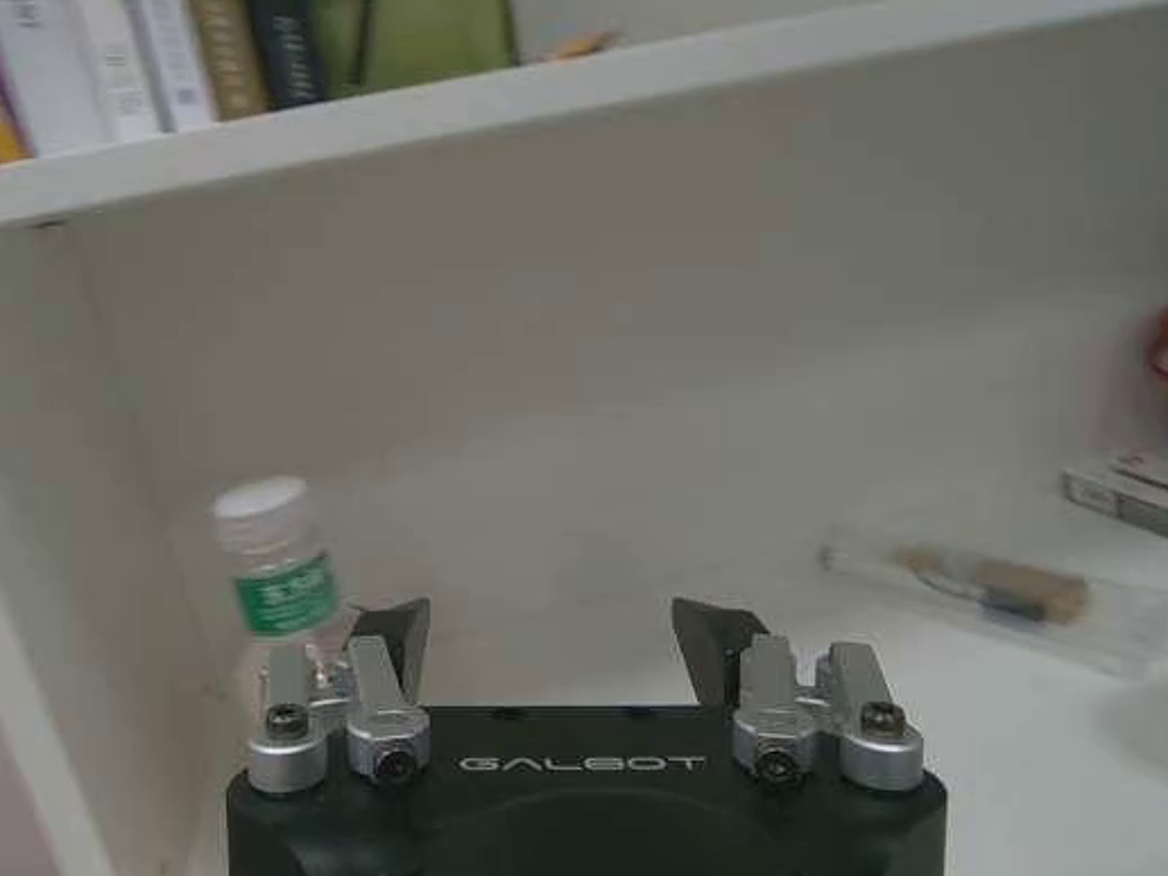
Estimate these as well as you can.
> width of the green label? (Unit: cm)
2.6cm
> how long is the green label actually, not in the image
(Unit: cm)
3.8cm
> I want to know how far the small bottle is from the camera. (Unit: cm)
35.8cm
